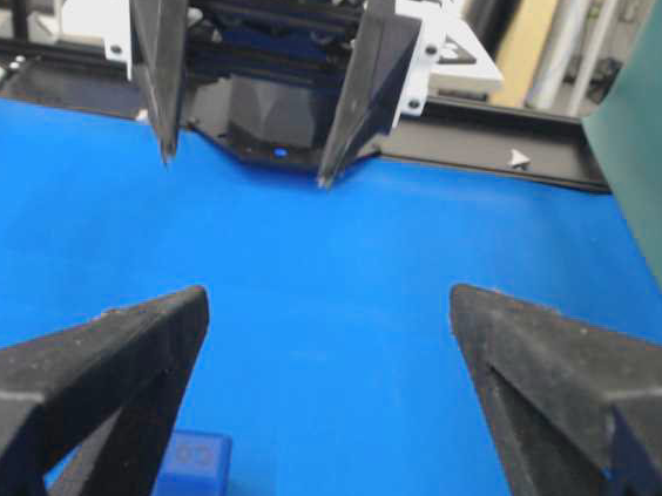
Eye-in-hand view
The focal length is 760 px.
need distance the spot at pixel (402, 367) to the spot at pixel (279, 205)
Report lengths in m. 0.22
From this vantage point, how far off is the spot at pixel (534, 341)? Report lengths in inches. 4
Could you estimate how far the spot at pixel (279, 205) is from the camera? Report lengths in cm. 71
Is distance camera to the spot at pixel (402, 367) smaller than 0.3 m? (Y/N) N
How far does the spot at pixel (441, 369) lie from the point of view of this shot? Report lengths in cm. 57
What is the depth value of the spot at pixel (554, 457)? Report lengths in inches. 5
